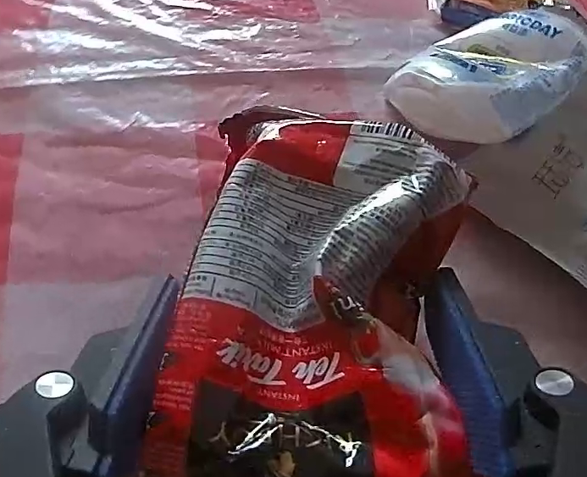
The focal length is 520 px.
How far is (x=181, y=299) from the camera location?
10.2cm

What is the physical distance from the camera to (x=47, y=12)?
18.4 cm

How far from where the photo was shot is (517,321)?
0.471ft

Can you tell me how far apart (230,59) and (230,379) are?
130 millimetres

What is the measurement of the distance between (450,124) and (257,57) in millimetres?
78

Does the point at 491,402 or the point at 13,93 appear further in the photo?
the point at 13,93

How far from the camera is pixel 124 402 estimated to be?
0.259ft

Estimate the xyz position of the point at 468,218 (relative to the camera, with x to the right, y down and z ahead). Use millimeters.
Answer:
(56, -5, 160)

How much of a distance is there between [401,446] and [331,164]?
62 mm

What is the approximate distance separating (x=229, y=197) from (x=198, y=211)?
40 mm

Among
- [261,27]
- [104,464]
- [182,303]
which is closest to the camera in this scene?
[104,464]

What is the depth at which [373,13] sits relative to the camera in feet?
0.694

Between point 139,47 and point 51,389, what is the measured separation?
0.143 metres

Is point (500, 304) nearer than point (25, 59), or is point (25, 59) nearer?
point (500, 304)

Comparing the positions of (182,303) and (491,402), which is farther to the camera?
(182,303)

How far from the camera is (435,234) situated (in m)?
0.111

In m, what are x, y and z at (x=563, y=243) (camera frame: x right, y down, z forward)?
(0.082, 0.004, 0.144)

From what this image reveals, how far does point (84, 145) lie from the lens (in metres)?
0.154

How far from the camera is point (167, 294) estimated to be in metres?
0.105

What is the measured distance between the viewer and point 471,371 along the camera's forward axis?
0.280 feet

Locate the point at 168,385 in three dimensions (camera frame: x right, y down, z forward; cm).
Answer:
(-2.2, 2.7, 9.0)

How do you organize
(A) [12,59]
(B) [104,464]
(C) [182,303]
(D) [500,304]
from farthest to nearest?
(A) [12,59], (D) [500,304], (C) [182,303], (B) [104,464]

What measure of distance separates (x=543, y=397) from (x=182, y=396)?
0.060 metres
